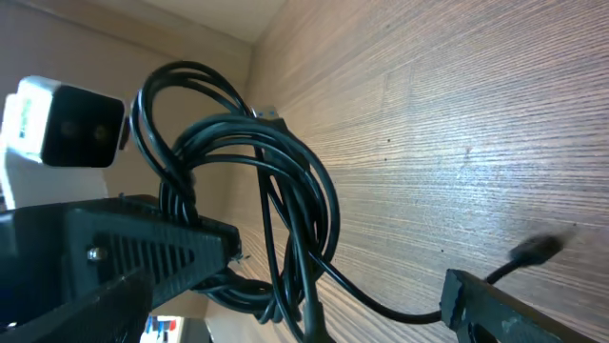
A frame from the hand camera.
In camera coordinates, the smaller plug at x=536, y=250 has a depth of 0.174 meters.
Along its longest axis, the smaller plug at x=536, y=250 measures 0.030 meters.
